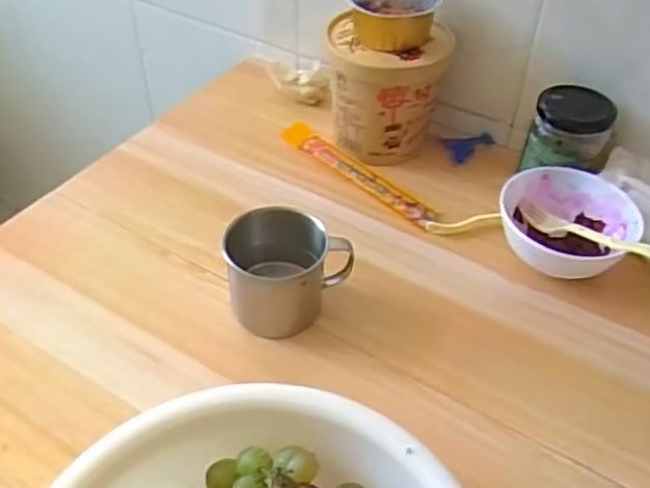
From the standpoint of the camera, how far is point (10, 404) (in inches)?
17.88

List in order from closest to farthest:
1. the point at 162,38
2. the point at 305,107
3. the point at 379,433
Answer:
the point at 379,433
the point at 305,107
the point at 162,38

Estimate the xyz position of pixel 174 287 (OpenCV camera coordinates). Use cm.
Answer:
(-11.8, 3.4, 53.5)

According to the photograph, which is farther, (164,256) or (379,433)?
(164,256)

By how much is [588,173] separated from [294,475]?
0.368 metres

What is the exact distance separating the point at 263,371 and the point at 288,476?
0.132 metres

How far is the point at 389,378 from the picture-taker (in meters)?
0.483

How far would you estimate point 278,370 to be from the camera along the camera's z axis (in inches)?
19.11

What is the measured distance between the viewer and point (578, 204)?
0.582m

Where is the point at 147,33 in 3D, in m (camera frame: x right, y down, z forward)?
(-0.233, -0.276, 0.897)

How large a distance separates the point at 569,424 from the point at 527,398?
3.1 centimetres

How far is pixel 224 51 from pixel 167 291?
0.471 metres

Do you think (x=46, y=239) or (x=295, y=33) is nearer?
(x=46, y=239)

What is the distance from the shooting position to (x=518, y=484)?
42.0 centimetres

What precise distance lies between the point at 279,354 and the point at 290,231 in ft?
0.296

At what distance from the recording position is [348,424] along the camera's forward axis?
0.374m

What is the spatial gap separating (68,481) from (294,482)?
4.46 inches

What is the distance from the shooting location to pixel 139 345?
49.2 centimetres

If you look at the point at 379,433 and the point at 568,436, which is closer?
the point at 379,433

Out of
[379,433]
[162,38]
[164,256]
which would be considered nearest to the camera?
[379,433]

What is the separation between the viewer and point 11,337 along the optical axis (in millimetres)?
496

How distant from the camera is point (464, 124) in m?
0.676

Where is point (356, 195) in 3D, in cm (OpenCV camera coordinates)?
(2.9, -4.4, 62.1)
